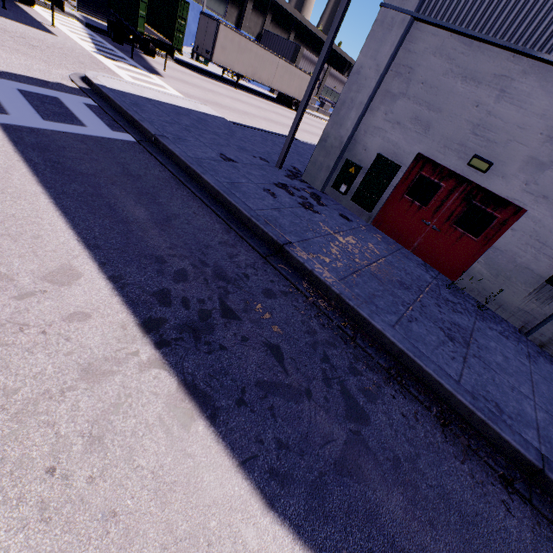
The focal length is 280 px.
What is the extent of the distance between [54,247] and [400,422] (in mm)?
5047

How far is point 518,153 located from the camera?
6477mm

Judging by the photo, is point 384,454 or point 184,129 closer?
point 384,454

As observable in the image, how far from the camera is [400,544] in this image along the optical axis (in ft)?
8.38

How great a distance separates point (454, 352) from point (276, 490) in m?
4.16

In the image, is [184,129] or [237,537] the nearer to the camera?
[237,537]

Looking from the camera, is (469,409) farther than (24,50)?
No

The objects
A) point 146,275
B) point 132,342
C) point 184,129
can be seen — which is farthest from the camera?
point 184,129

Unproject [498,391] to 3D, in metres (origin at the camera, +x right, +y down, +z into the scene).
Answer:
(3.72, 1.93, 4.62)

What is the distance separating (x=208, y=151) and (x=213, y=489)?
810cm

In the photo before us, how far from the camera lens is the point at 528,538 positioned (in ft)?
10.2

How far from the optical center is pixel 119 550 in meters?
1.86

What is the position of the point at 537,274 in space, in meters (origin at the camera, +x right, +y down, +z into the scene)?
(6.36, -0.05, 6.75)

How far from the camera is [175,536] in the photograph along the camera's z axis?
2.02m

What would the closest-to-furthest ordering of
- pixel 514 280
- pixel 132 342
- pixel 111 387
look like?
pixel 111 387
pixel 132 342
pixel 514 280

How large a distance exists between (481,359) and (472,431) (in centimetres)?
181

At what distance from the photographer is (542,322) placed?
6785 millimetres

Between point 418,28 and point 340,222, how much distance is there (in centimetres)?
522

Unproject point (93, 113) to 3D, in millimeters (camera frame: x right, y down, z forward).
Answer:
(-4985, -4443, 7543)

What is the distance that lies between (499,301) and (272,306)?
6658 mm

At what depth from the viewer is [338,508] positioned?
2.58 m

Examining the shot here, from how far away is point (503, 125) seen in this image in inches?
257

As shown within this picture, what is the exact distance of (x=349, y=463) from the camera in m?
2.95
